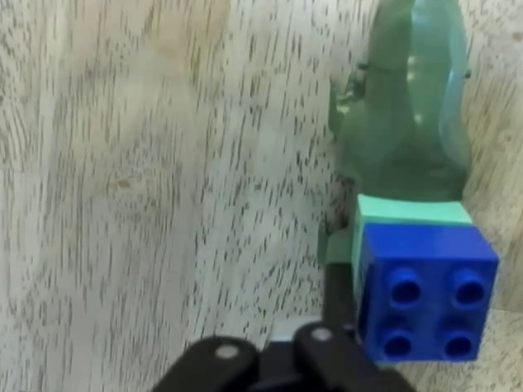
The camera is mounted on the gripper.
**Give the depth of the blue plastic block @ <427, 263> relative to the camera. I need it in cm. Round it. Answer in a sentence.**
In camera coordinates, the blue plastic block @ <427, 263> has a depth of 15 cm.

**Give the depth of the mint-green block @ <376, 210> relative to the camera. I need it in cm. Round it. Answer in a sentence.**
In camera coordinates, the mint-green block @ <376, 210> has a depth of 17 cm.

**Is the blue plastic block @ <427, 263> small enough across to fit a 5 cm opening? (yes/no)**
Yes

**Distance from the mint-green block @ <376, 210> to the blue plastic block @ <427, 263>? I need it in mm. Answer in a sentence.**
The estimated distance from the mint-green block @ <376, 210> to the blue plastic block @ <427, 263> is 31 mm.

